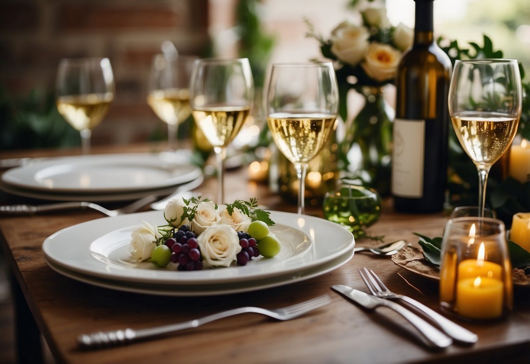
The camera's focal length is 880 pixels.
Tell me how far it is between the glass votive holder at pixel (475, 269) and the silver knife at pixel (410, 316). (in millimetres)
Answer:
~71 millimetres
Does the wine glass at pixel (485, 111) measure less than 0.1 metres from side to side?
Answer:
Yes
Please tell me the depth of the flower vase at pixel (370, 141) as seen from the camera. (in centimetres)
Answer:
~126.4 centimetres
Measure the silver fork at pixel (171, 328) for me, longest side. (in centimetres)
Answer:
~21.3 centimetres
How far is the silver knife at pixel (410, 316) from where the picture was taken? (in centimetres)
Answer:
~74.4 centimetres
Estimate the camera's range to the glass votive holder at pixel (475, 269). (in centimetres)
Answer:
~75.6 centimetres
